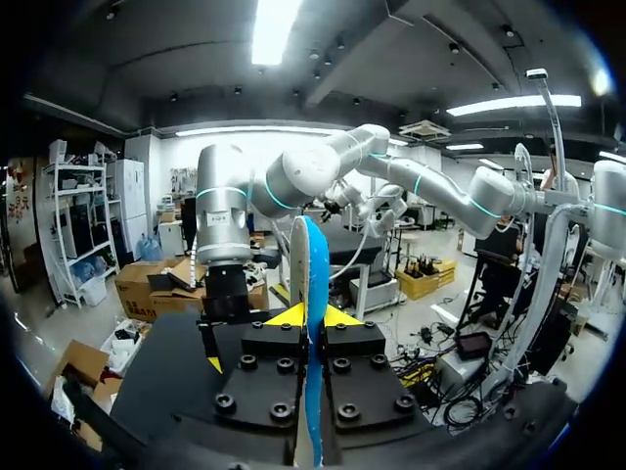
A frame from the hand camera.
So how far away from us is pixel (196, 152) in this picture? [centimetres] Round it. 398 cm.
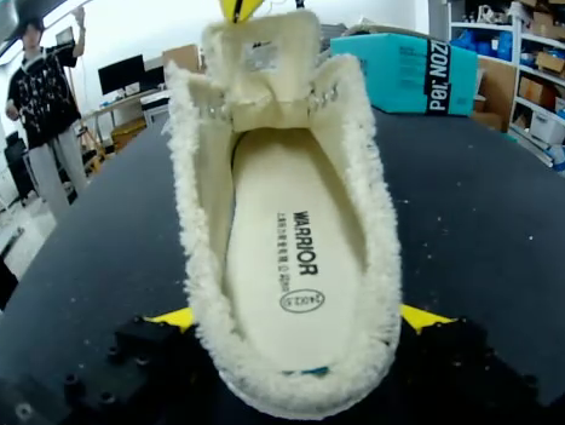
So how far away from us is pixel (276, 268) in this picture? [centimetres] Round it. 11 cm.
